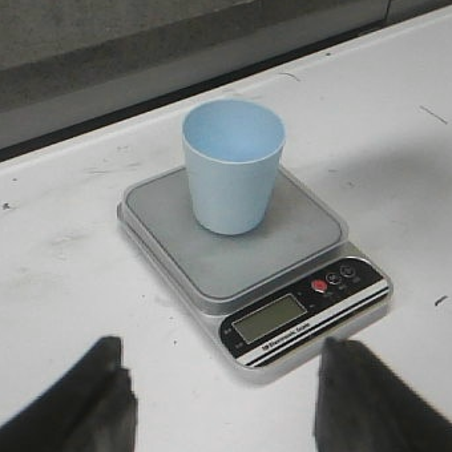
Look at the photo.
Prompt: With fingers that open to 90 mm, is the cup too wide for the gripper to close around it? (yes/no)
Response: no

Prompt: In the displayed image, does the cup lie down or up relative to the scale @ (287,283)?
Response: up

